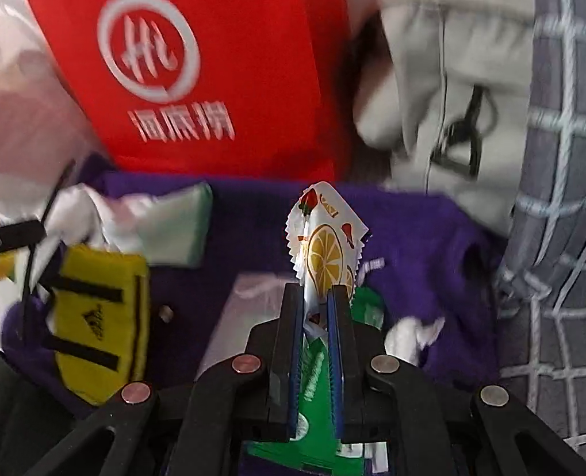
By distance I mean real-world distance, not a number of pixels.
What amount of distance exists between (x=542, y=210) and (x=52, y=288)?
30.5 cm

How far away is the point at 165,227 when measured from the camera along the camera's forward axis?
0.933 ft

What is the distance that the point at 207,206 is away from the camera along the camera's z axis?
28.5 cm

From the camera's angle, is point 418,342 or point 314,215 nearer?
point 314,215

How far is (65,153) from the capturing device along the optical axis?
1.002ft

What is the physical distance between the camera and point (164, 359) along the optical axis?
230mm

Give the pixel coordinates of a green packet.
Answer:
(320, 394)

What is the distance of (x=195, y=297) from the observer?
258mm

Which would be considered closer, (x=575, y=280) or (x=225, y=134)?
(x=575, y=280)

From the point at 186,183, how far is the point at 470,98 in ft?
0.758

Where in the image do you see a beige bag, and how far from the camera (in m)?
(457, 83), 0.182 m

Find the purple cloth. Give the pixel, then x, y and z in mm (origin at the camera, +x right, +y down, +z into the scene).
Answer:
(423, 249), at (82, 8, 214)

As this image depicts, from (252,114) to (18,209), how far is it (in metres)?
0.297

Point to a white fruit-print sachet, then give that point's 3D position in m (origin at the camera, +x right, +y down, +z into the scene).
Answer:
(325, 238), at (0.013, 0.000, 0.137)

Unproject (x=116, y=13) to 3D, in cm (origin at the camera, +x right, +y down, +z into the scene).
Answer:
(-12.2, -14.6, 18.0)

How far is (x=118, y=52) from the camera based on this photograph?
207 mm

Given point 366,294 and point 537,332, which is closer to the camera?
point 537,332

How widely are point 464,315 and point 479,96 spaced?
0.424 ft

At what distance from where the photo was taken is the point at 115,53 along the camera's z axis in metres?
0.208

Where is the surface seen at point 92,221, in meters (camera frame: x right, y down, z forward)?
(-0.184, -0.011, 0.289)

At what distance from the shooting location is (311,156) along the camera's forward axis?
0.249 m
